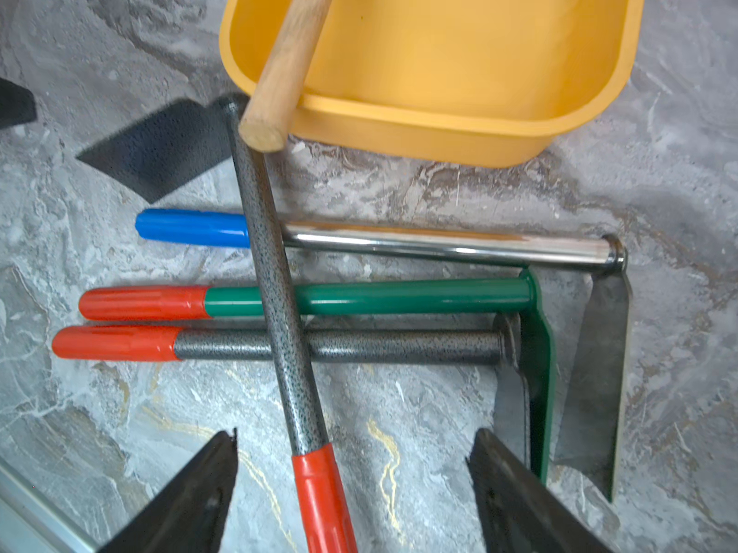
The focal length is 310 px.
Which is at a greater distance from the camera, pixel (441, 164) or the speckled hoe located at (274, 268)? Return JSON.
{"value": "pixel (441, 164)"}
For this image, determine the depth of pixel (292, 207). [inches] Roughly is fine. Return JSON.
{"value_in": 10}
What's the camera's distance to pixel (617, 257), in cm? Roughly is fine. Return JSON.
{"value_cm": 20}
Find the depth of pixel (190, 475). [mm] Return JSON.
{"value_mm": 68}
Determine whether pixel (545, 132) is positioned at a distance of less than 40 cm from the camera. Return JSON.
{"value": true}
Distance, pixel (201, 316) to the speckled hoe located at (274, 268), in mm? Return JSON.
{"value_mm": 81}
